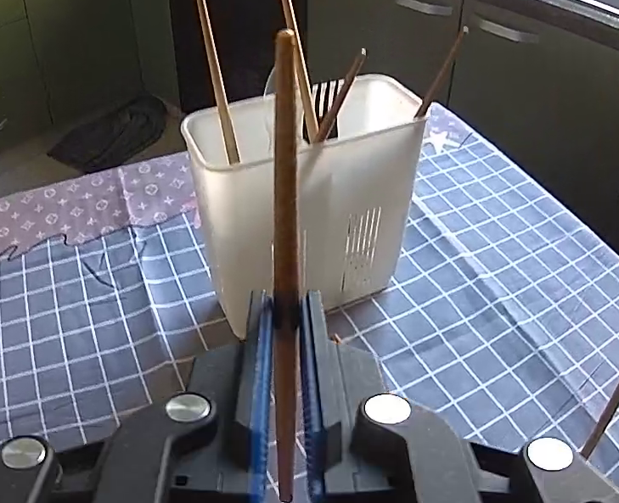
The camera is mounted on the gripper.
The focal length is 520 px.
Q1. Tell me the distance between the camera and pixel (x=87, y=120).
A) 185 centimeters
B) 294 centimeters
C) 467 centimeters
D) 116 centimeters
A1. A) 185 centimeters

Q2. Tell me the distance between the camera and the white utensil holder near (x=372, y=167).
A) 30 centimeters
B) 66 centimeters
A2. A) 30 centimeters

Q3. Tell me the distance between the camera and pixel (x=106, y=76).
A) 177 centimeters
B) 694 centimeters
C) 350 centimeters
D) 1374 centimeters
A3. A) 177 centimeters

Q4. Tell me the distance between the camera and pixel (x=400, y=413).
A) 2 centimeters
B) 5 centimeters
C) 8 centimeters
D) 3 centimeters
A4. C) 8 centimeters

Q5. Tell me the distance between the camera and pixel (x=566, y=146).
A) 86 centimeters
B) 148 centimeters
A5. A) 86 centimeters

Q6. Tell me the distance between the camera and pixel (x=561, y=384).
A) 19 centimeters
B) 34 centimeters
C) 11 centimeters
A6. B) 34 centimeters

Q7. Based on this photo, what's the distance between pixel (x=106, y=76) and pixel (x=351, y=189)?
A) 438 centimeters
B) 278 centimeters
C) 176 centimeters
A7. C) 176 centimeters

